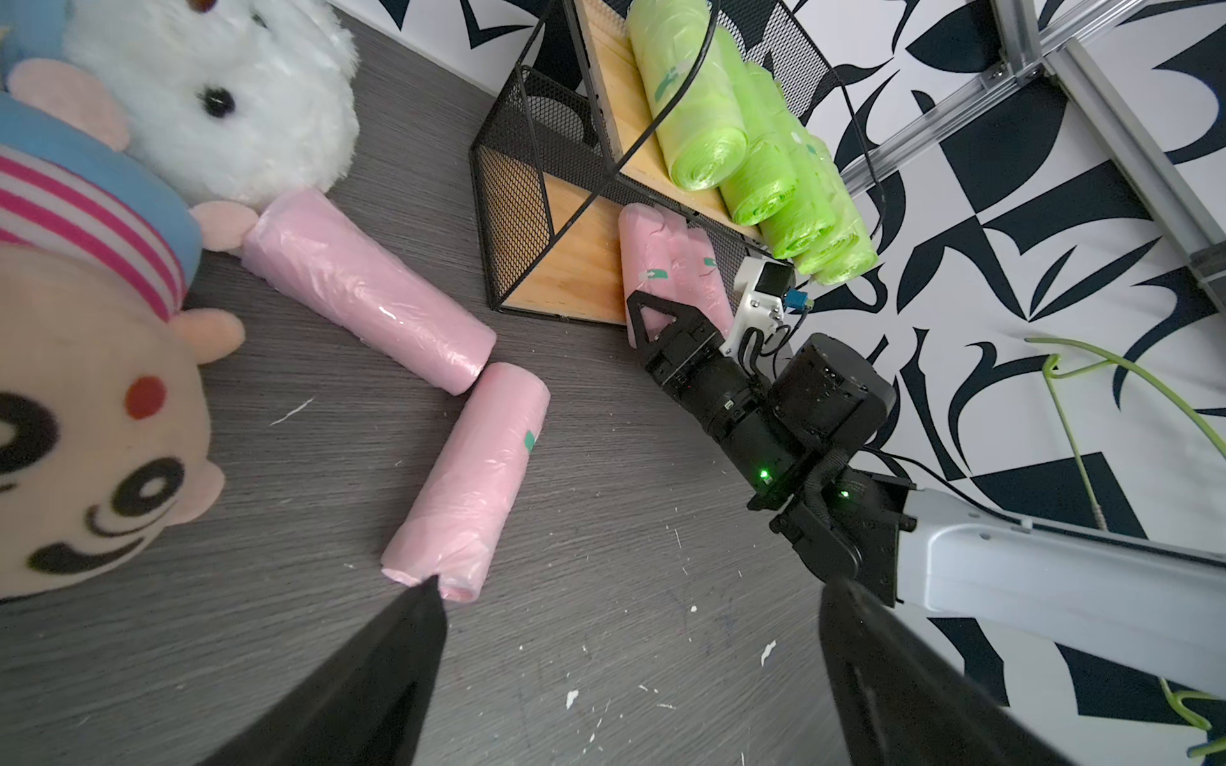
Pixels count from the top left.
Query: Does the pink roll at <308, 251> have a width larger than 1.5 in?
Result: yep
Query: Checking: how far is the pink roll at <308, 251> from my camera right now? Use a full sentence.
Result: The camera sees the pink roll at <308, 251> at a depth of 23.1 cm.
